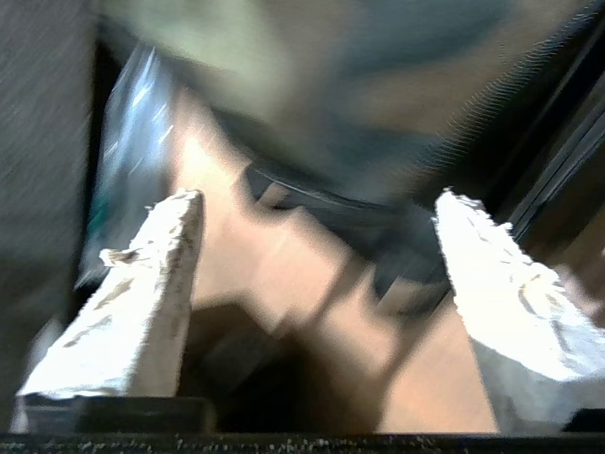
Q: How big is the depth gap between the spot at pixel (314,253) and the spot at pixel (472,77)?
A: ~0.299 m
